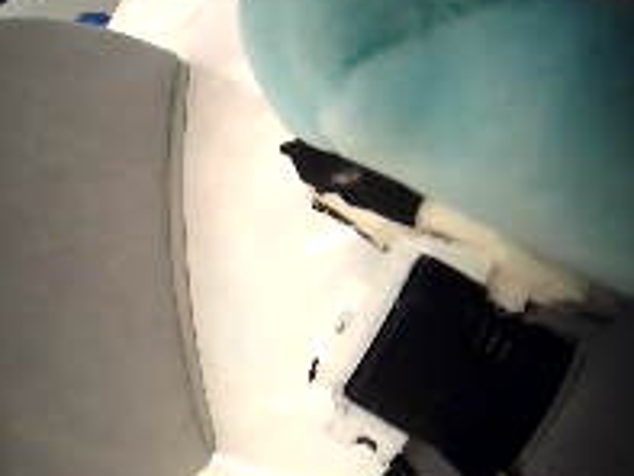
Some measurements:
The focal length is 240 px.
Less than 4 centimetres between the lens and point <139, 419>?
no
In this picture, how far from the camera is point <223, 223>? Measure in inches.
4.9 inches
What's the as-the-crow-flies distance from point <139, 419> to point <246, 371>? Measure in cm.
7.7 centimetres
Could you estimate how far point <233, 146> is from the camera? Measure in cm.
12.0 centimetres
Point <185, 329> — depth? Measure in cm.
13.7 centimetres
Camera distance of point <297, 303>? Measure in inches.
4.2 inches
